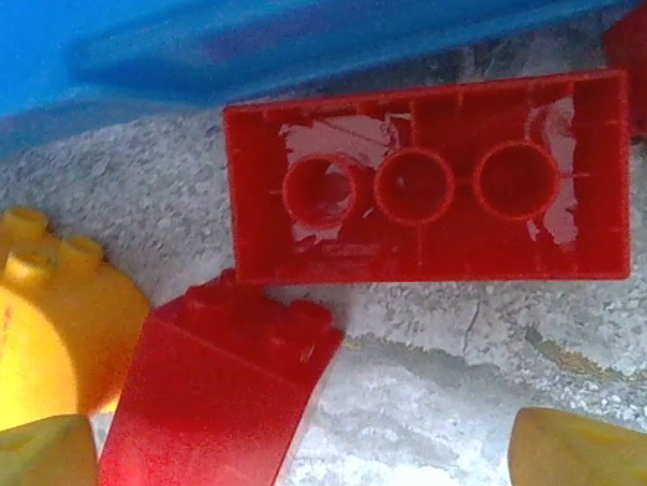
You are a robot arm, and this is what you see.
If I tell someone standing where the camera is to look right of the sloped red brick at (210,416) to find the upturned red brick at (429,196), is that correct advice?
yes
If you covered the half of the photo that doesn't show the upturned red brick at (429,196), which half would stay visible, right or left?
right
